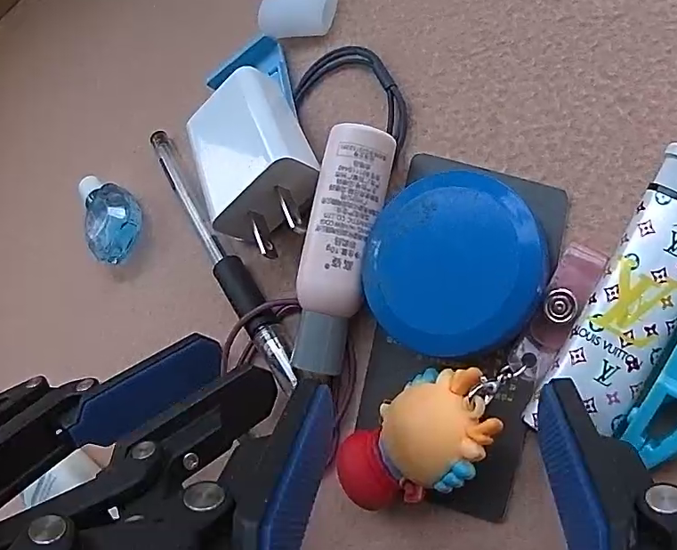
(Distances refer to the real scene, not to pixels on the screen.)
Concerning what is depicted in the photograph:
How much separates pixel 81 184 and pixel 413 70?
0.559 feet

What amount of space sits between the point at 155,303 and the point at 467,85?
0.146m

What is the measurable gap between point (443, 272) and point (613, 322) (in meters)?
0.044

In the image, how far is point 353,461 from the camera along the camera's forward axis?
14.0cm

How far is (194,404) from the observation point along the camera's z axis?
0.143 metres

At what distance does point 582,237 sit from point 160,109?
19.8 centimetres

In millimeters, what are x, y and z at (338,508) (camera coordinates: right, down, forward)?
(-2, 70, 156)

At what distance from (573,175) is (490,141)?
0.028m

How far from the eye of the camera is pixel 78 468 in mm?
199

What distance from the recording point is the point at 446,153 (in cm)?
16.0

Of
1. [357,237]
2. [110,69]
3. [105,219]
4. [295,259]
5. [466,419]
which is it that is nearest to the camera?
[466,419]

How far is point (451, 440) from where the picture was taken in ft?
0.403

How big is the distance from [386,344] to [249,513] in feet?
0.283

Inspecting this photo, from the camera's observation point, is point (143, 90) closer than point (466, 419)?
No

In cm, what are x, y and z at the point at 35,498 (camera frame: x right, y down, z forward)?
(-13.5, 9.6, 19.7)

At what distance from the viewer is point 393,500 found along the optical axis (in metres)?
0.147

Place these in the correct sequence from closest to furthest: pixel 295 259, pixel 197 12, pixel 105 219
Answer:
pixel 295 259
pixel 105 219
pixel 197 12

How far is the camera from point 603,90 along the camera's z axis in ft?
0.451

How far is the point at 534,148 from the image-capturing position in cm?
14.6

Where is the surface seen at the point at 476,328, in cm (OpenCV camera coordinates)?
(3.3, 1.3, 13.0)

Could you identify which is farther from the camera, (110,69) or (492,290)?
(110,69)

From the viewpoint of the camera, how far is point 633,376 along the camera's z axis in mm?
111

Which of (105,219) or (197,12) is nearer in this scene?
(105,219)
